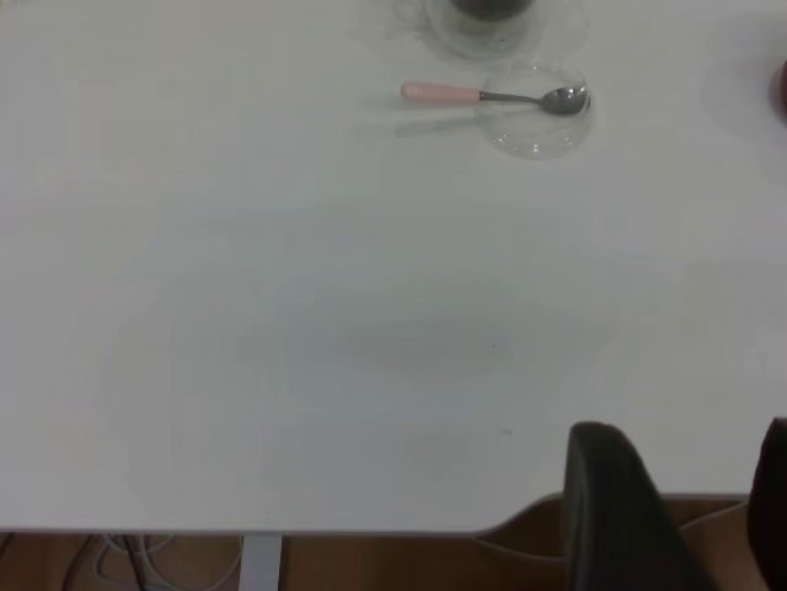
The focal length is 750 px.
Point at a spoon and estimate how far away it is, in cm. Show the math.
Position in the image: (561, 101)
Opposite edges: (402, 96), (585, 101)
Size in pixels = √((585 − 402)² + (101 − 96)²) = 183 px
Physical size ≈ 13.9 cm
Distance = focal length × physical size ÷ size in pixels = 750 × 13.9 ÷ 183 = 57.0 cm
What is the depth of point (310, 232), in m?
0.53
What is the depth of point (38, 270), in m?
0.52
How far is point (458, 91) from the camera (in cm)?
57.9
